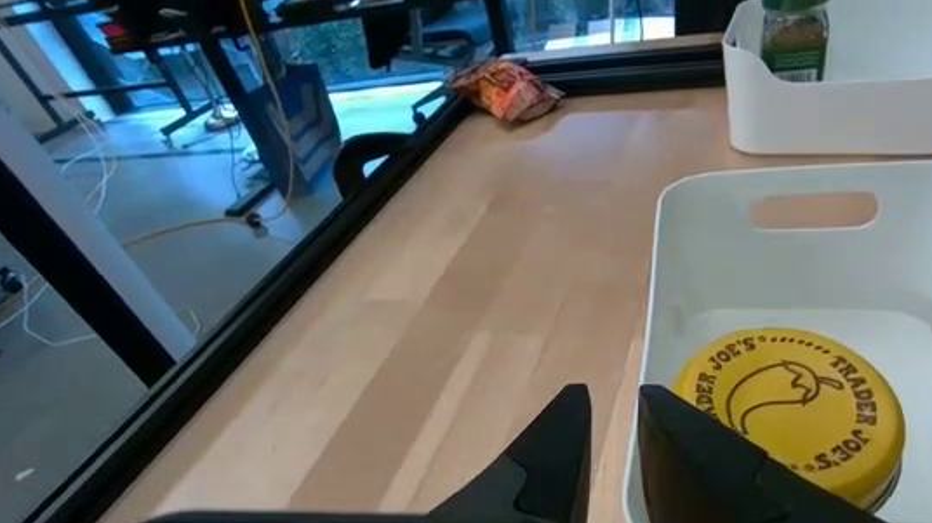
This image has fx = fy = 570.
In a re-render with exponential distance fog, which would show weaker contrast, the spice jar @ (797,25) or the brown packet @ (503,89)? the brown packet
To keep the brown packet @ (503,89) from colliding with the yellow-lidded jar @ (781,384), which sideways direction in the image should it not be moved, left or right? right
With only leftward moves allowed in the camera's view, which of the brown packet @ (503,89) or the spice jar @ (797,25) should be moved to close the gap between them? the spice jar
If a background remover erased everything farther away than the nearer of the spice jar @ (797,25) and the brown packet @ (503,89), would the spice jar @ (797,25) survive? yes
